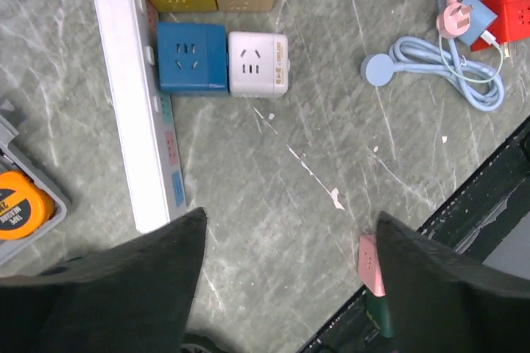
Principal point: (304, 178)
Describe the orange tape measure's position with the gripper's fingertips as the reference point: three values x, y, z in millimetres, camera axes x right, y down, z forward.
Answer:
(-261, 5, 148)
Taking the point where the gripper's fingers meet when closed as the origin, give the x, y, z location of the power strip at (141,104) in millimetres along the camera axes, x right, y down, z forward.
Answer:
(-131, -79, 116)
